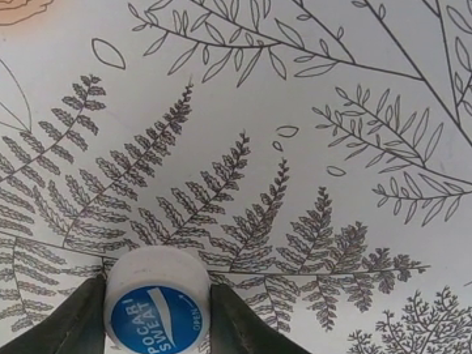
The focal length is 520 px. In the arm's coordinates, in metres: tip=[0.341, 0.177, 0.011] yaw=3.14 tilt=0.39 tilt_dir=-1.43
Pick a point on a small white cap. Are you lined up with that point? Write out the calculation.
Small white cap: at (156, 311)
Going straight down, the gripper lands at: (157, 291)
Error right in the picture ≈ 0.001 m
Error up in the picture ≈ 0.003 m
Picture right, in the arm's axes = (cos(yaw), sin(yaw)) = (cos(3.14), sin(3.14)) = (-1.000, 0.002)
Picture up, in the arm's axes = (-sin(yaw), cos(yaw)) = (-0.002, -1.000)
Move = error right × picture right + error up × picture up = 0.001 × (-1.000, 0.002) + 0.003 × (-0.002, -1.000) = (-0.001, -0.003) m
New position = tip + move = (0.341, 0.177) + (-0.001, -0.003) = (0.340, 0.174) m
Length of the move = √((-0.001)² + (-0.003)²) = 0.003 m
Lined up (within 0.02 m)? 0.003 < 0.02, so yes
